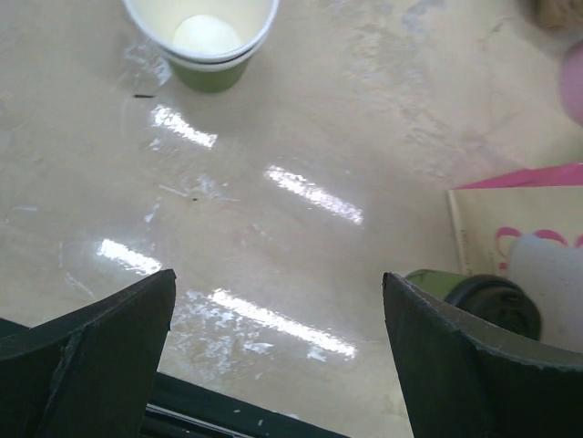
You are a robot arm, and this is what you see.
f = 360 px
- Check the distance from my fingertips to the lidless green cup at pixel <202, 36>. [mm]
- ~245 millimetres
